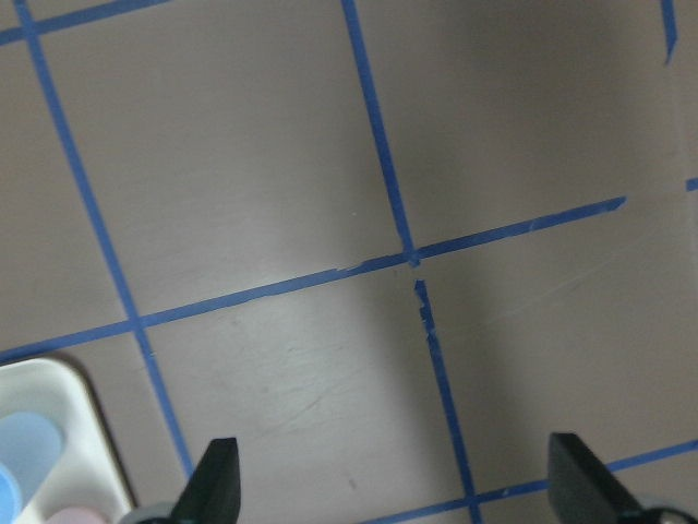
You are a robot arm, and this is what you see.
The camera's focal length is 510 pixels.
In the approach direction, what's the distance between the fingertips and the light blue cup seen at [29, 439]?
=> ~268 millimeters
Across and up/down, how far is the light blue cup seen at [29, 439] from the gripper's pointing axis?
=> Left 298 millimeters; down 128 millimeters
